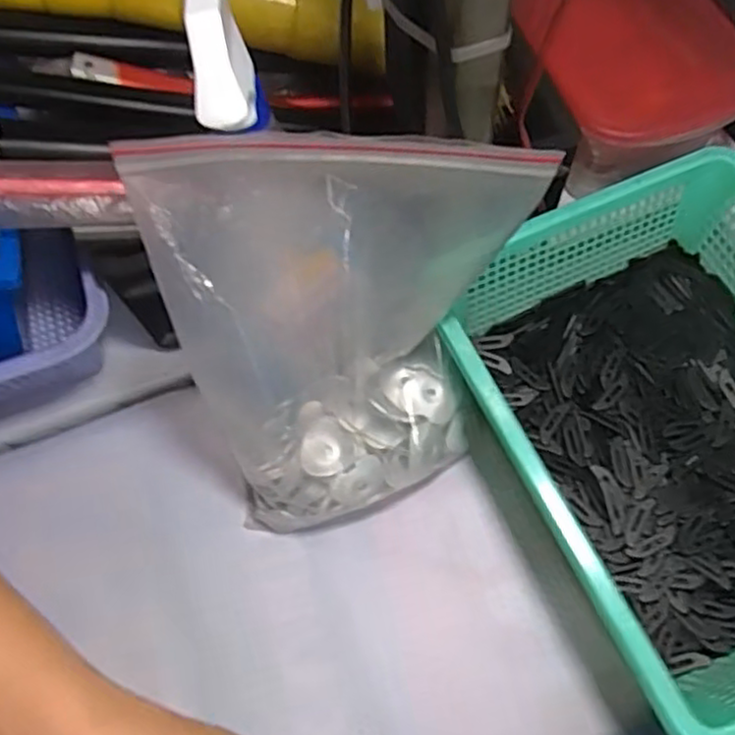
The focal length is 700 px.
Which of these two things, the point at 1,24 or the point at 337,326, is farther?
the point at 1,24

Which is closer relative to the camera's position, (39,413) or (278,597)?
(278,597)

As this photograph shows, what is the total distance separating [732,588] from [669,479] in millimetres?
72

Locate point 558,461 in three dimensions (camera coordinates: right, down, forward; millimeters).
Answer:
(125, 62, 459)

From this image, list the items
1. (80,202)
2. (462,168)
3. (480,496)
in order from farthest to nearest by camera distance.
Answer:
1. (480,496)
2. (80,202)
3. (462,168)

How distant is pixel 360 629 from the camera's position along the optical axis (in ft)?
1.449

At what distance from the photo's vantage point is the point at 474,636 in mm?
429

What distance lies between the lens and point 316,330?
423mm

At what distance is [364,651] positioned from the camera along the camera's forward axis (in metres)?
0.436

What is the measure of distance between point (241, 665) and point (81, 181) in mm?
315

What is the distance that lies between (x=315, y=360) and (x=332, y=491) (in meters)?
0.082

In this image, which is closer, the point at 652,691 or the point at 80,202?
the point at 652,691

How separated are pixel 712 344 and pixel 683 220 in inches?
3.61

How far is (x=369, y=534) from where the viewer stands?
465mm

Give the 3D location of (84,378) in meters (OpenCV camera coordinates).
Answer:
(-0.216, 0.009, 0.533)

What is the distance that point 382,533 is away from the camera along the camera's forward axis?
0.464m

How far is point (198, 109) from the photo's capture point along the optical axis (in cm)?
29.1

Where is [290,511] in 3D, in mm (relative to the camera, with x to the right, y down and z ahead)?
(-48, 89, 434)

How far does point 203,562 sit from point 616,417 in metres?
0.294

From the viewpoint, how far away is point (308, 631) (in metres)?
0.447

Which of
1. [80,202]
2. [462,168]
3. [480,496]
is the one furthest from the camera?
[480,496]

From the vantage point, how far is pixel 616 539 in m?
0.435

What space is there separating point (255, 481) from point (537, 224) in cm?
23.8
